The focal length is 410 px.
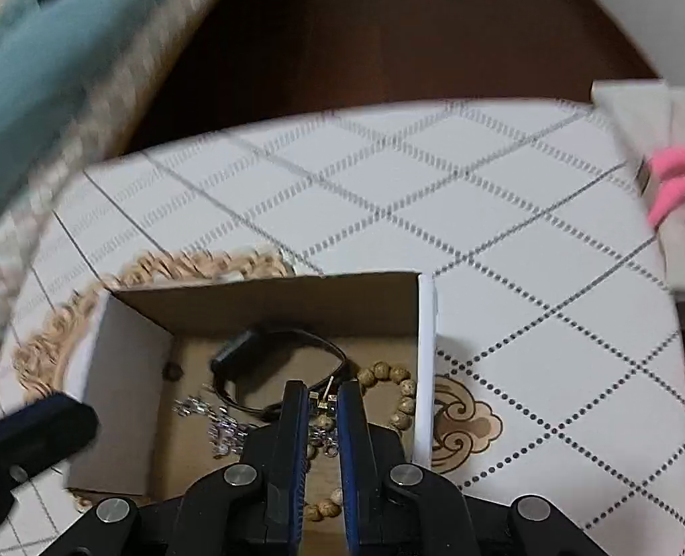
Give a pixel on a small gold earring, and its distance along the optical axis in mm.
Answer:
(323, 401), 211 mm

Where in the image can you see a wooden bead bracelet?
(406,387)

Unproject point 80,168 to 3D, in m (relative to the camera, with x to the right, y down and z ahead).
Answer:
(-0.342, -0.147, 0.453)

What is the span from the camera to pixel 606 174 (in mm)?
241

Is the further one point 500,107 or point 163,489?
point 500,107

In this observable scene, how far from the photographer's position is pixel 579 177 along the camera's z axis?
24.6cm

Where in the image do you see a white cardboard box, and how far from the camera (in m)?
[426,356], 0.150 m

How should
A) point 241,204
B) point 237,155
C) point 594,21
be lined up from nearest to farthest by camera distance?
1. point 241,204
2. point 237,155
3. point 594,21

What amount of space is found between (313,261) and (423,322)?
0.123 metres

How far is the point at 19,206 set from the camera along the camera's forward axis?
0.395m

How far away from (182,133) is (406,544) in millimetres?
1260

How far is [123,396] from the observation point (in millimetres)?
211

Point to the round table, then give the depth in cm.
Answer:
[560, 302], 21.4 cm

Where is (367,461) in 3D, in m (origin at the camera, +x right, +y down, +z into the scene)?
(0.006, 0.041, 0.086)

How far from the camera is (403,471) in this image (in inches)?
3.17

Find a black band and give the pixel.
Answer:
(258, 363)

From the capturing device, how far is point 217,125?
1.092 metres

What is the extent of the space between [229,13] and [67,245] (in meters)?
1.611

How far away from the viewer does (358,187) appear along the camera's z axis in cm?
28.5

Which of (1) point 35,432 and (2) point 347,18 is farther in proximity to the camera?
(2) point 347,18

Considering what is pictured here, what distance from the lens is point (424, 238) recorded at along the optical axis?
10.02 inches

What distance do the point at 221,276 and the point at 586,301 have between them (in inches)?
9.27
